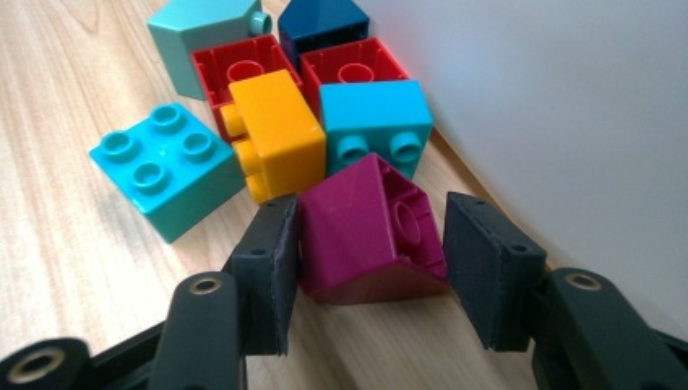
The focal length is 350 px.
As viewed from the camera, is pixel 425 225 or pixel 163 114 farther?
pixel 163 114

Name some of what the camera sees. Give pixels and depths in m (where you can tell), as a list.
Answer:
- magenta sloped brick (357,228)
- orange brick (279,137): 0.096 m
- teal brick (166,168): 0.101 m
- light blue brick (374,122): 0.101 m

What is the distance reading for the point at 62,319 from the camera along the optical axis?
98 millimetres

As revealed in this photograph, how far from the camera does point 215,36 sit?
12.7 centimetres

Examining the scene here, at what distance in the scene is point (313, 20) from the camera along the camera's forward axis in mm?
127

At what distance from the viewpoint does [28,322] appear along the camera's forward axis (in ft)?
0.318

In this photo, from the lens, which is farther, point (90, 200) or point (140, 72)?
point (140, 72)

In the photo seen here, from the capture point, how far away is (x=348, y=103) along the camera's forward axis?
105 mm

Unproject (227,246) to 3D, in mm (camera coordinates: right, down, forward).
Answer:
(-36, 16, 111)

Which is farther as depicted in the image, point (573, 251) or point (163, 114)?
point (163, 114)

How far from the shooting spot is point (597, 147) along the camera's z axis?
75 mm

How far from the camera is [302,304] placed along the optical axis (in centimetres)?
10.3

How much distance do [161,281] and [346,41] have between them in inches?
4.10

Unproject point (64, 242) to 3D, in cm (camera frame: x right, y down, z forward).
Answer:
(-8.7, 1.5, 10.9)

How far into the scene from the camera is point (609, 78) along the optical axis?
6.7 cm

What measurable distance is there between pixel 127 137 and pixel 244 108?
3.7 centimetres

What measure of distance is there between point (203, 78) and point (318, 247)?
0.078 meters

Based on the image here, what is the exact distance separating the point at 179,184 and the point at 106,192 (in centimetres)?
3.8
